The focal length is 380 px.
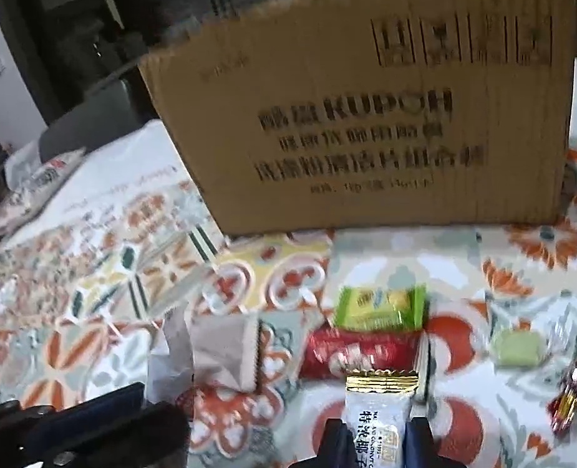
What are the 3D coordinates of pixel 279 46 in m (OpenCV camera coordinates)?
(-0.009, -0.095, 0.178)

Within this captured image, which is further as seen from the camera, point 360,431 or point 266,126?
point 266,126

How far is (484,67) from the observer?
152mm

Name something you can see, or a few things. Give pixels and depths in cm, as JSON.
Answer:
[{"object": "white coconut candy", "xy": [378, 445], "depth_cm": 9.9}, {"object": "cardboard box", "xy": [370, 145], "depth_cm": 20.4}]

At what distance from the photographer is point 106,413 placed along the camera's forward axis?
0.397ft

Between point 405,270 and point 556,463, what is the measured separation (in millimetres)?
133

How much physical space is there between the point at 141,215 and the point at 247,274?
20.4cm

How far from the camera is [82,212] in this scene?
517 mm

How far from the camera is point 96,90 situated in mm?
2016

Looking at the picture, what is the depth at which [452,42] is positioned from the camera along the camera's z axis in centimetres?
15.0

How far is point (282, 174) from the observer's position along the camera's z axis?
23.7 centimetres

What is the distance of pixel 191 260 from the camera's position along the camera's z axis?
29.8 centimetres

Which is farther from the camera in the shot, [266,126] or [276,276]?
[276,276]

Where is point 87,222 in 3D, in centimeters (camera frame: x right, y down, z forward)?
(-27.3, -3.1, 47.2)

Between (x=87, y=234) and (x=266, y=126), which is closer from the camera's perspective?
(x=266, y=126)

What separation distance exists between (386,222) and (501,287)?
0.09m

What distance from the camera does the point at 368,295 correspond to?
0.20 meters

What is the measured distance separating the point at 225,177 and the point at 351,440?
0.616 ft
